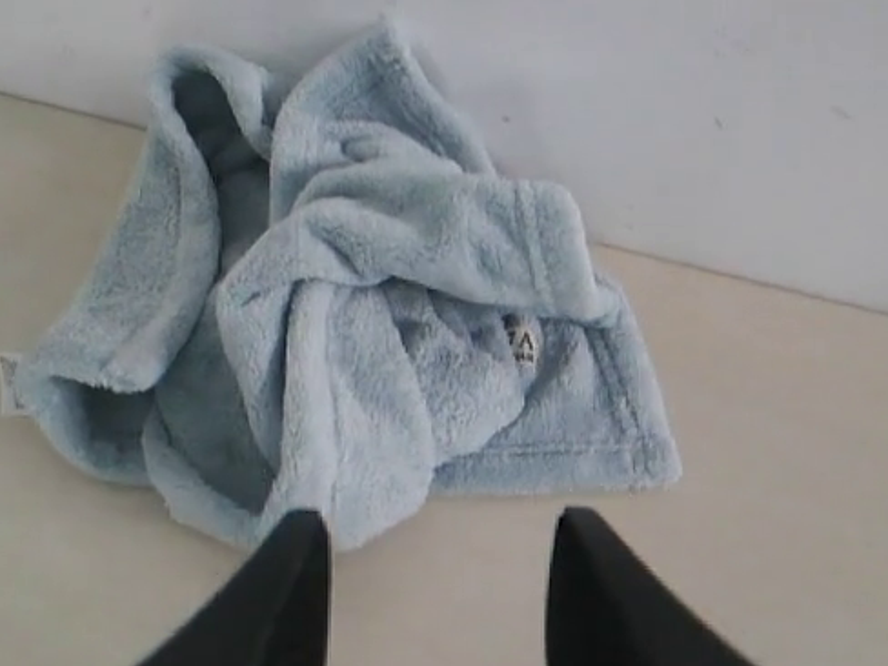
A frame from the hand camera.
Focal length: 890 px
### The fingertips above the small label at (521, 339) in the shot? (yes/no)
No

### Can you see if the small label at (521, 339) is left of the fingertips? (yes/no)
No

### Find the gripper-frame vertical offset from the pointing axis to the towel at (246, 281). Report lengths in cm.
Down: 3.1 centimeters

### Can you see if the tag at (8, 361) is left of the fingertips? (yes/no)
Yes

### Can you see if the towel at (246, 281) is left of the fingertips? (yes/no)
Yes

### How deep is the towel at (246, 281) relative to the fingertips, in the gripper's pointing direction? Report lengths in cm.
23.4 centimeters

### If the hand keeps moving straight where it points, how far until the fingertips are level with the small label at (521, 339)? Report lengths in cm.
28.5 centimeters

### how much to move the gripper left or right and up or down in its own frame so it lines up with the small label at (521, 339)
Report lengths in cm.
Right: 3.7 centimeters, then down: 7.5 centimeters

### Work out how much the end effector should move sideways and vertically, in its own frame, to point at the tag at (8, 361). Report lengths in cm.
Left: 20.1 centimeters, then down: 8.7 centimeters

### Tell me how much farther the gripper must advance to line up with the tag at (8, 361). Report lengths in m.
0.290 meters

